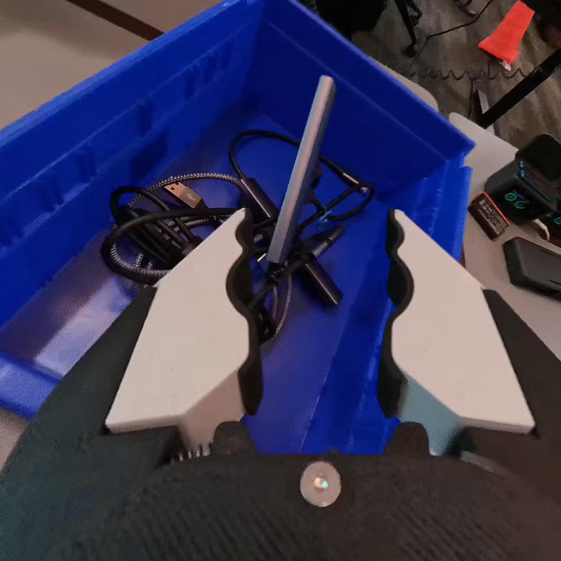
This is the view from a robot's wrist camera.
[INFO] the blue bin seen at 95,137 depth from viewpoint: 0.178 m
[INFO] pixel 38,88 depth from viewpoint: 0.258 m
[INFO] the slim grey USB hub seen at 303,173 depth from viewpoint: 0.170 m
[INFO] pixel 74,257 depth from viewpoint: 0.228 m
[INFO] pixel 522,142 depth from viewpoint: 2.066 m
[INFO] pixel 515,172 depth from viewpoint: 0.390 m
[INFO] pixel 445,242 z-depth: 0.220 m
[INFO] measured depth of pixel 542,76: 1.550 m
